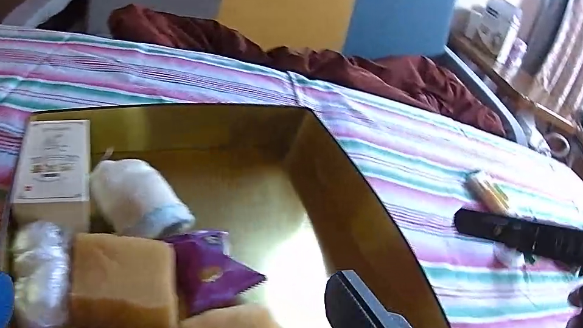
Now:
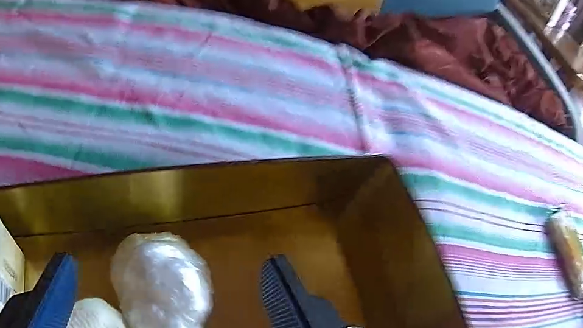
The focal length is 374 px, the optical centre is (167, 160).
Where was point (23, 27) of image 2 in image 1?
[70, 52]
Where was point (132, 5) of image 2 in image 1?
[145, 44]
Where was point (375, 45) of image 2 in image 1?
[316, 71]
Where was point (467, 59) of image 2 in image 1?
[400, 83]
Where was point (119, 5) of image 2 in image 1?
[136, 44]
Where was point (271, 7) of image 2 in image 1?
[241, 49]
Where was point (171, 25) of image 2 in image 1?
[173, 55]
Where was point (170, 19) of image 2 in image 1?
[172, 52]
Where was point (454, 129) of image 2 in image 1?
[376, 120]
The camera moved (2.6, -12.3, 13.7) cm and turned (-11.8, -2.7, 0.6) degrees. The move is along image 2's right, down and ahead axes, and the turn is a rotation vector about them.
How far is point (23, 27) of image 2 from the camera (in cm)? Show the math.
In image 1: (70, 52)
Lens distortion: too large to triangulate
Depth by eye: about 33.6 cm
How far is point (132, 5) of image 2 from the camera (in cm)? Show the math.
In image 1: (145, 44)
Lens distortion: too large to triangulate
Depth by eye: about 36.5 cm
